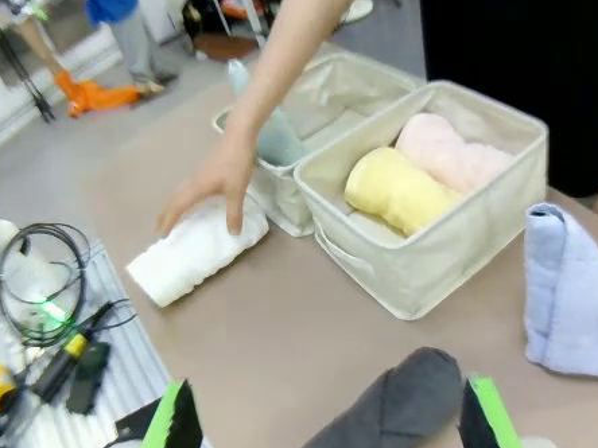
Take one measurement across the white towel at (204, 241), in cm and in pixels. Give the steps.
Physical span ≈ 20.8 cm
Edge pixels: (142, 289), (255, 204)
Apparent span = √((255 - 142)² + (289 - 204)²) = 141 px
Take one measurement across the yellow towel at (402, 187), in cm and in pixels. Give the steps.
Physical span ≈ 8.2 cm
Edge pixels: (382, 217), (417, 167)
Apparent span = √((417 - 382)² + (217 - 167)²) = 61 px
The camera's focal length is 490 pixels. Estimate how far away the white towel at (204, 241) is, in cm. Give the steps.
Depth = focal length · physical span / apparent span = 490 · 20.8 / 141 = 72.3 cm
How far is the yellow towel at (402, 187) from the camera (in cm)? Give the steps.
Depth = focal length · physical span / apparent span = 490 · 8.2 / 61 = 65.9 cm
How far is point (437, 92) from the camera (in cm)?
69.8
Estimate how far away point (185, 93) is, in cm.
308.3
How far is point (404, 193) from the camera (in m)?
0.633
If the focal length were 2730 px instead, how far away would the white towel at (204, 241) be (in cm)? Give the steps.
Depth = focal length · physical span / apparent span = 2730 · 20.8 / 141 = 402.7 cm
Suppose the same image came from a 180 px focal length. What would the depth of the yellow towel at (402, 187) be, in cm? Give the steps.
Depth = focal length · physical span / apparent span = 180 · 8.2 / 61 = 24.2 cm
